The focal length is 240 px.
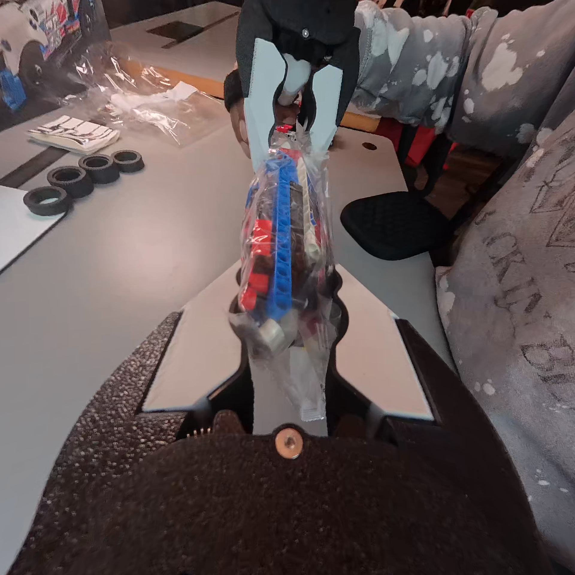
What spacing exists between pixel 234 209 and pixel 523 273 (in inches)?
13.56

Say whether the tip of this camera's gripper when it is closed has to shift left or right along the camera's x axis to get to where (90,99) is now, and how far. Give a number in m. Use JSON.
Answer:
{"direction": "left", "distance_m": 0.368}

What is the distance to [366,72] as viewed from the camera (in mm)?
273

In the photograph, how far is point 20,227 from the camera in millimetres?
277

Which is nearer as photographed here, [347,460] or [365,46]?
[347,460]

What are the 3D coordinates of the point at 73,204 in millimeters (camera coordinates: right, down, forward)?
(-282, -110, 317)

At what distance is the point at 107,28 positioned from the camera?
0.484m

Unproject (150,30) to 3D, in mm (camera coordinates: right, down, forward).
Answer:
(-414, -776, 728)

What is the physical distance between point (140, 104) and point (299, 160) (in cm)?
46.7

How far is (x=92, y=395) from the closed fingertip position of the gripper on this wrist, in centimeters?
19.5

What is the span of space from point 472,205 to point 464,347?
559 millimetres

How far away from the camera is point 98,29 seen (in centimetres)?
46.8

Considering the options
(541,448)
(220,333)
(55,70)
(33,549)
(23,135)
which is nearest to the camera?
(33,549)

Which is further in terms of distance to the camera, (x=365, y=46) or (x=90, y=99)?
(x=90, y=99)

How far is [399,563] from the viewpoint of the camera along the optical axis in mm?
38

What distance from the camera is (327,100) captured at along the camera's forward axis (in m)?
0.192

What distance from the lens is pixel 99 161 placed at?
0.353 m

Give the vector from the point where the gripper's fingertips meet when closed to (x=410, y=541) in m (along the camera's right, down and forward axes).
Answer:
(0.020, 0.056, -0.113)

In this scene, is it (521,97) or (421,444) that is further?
(521,97)

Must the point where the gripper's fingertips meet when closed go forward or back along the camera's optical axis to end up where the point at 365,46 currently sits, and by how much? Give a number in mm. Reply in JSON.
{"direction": "forward", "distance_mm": 102}

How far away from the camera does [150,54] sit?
0.606m

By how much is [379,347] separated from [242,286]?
54 mm

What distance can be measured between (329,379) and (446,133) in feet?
1.496

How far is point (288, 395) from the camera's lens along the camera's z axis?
0.127m

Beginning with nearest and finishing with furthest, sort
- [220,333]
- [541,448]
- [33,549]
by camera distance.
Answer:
[33,549], [220,333], [541,448]

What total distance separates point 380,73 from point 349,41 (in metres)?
0.116

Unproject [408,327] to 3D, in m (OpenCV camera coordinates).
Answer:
(0.044, 0.015, 0.088)
